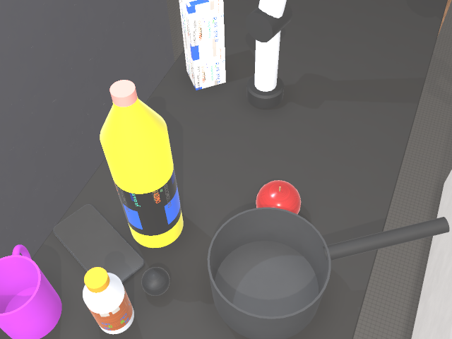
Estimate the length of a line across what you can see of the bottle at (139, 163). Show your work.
Actual size ≈ 8.4 cm
Edges: (111, 173), (170, 153)
Size in pixels = √((170 - 111)² + (173 - 153)²) = 62 px
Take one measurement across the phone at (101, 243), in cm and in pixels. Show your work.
Actual size ≈ 7.7 cm
Edges: (80, 264), (116, 230)
Size in pixels = √((116 - 80)² + (264 - 230)²) = 50 px
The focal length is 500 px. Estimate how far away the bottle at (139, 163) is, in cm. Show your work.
Distance = focal length × actual size / size in pixels = 500 × 8.4 / 62 = 67.7 cm
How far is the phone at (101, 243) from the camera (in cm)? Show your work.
Distance = focal length × actual size / size in pixels = 500 × 7.7 / 50 = 77.0 cm
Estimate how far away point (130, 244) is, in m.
0.823
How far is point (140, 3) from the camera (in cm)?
148.3
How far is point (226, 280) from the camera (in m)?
0.776
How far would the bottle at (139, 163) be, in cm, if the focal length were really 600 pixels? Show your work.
Distance = focal length × actual size / size in pixels = 600 × 8.4 / 62 = 81.3 cm
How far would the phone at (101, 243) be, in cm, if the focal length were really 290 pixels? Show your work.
Distance = focal length × actual size / size in pixels = 290 × 7.7 / 50 = 44.7 cm
